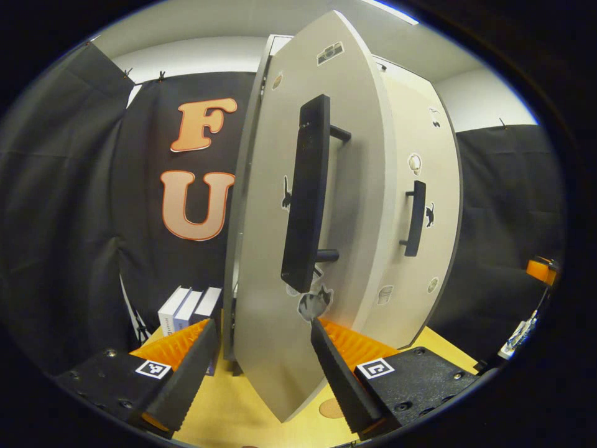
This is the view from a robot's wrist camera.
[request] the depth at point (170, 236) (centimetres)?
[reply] 61.2 cm
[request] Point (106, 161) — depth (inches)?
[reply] 17.3 in
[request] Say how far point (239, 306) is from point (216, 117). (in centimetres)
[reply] 73.6 cm
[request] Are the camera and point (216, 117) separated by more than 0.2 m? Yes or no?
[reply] yes
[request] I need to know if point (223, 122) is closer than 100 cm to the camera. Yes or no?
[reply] yes
